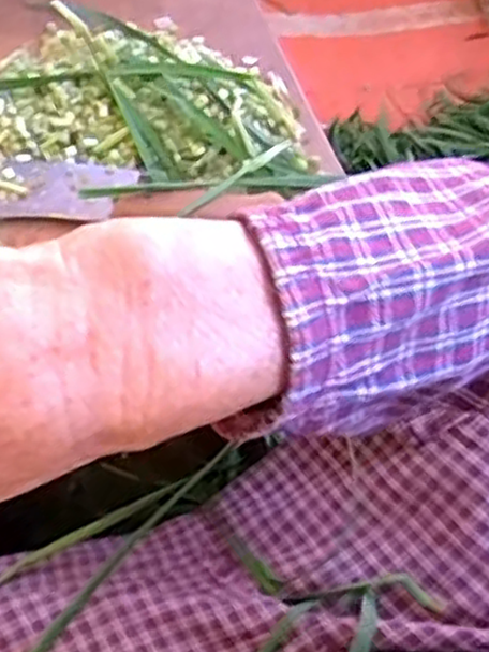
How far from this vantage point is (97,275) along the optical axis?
0.191m

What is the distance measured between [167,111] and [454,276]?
433 millimetres

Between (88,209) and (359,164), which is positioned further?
(359,164)

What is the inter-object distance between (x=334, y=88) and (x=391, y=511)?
2.638ft

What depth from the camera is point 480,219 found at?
0.754 feet

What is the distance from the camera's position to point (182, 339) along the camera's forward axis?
7.59 inches

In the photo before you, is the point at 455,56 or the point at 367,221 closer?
the point at 367,221

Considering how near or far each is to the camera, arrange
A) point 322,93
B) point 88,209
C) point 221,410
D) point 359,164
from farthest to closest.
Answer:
point 322,93 → point 359,164 → point 88,209 → point 221,410

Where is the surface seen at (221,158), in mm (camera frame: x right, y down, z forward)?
(-17, -124, 592)

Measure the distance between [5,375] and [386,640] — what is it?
37.0 cm

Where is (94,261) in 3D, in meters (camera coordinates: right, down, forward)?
(-0.035, -0.015, 0.192)

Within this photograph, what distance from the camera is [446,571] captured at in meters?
0.500

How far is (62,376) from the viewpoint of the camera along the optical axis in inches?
7.23

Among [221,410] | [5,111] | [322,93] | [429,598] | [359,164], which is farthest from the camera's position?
[322,93]

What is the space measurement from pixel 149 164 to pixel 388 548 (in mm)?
311

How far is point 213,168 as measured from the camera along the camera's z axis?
0.592 meters

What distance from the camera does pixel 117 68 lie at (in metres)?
0.630

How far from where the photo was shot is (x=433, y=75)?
1.265m

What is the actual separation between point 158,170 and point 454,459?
0.287m

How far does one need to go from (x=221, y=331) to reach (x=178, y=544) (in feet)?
1.361

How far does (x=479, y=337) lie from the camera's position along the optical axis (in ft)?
0.781

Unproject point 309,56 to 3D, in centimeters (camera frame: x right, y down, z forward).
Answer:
(9.6, -39.6, 117.0)

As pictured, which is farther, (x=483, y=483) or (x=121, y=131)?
(x=121, y=131)
